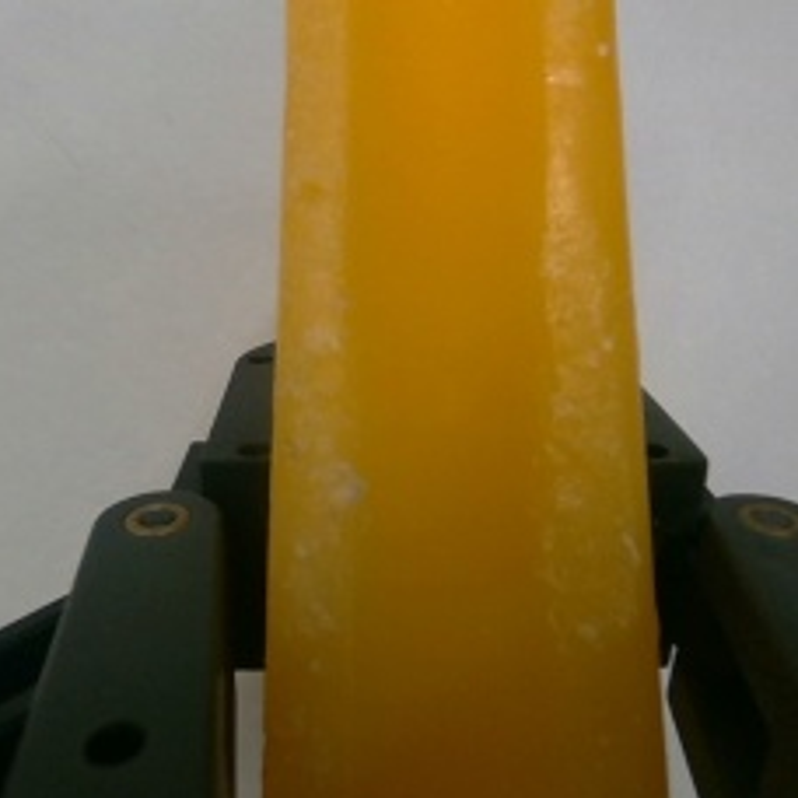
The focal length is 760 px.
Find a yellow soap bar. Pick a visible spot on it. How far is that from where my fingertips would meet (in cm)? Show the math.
Where the fingertips would meet: pixel (404, 387), depth ≈ 10.8 cm
Yellow soap bar: pixel (467, 649), depth ≈ 6.9 cm
Ahead = object depth − fingertip depth = 6.9 − 10.8 = -3.9 cm
Right of the fingertips ≈ 0.4 cm
Down from the fingertips ≈ 2.5 cm
Total distance = √(ahead² + right² + down²) = √((-3.9)² + 0.4² + 2.5²) = 4.6 cm
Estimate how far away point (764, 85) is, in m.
0.154
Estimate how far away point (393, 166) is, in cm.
8.0
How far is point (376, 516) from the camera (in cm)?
7.2
